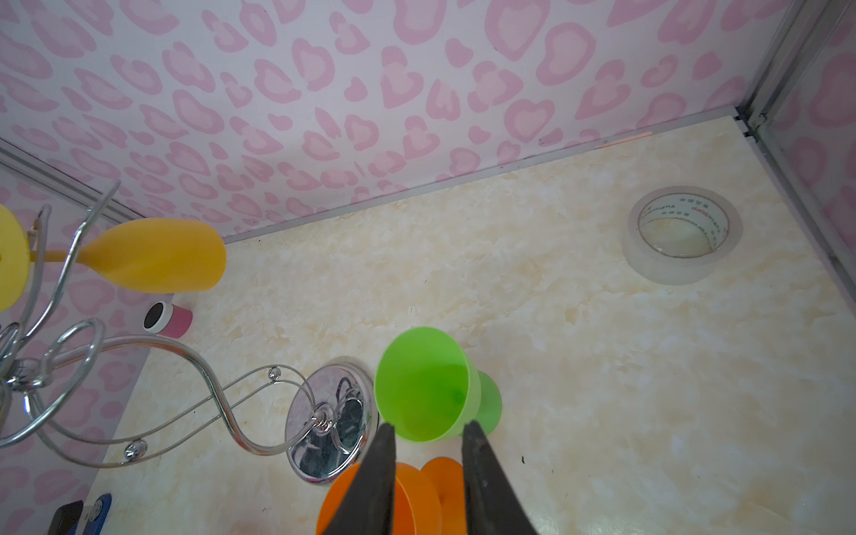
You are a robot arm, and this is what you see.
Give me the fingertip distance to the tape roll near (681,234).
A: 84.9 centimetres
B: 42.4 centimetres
B
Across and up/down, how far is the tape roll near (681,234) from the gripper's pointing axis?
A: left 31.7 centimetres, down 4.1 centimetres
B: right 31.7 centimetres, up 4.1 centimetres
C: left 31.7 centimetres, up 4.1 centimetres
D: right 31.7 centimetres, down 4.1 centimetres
D
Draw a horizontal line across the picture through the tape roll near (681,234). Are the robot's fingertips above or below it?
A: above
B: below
B
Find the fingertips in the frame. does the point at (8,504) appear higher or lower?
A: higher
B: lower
B
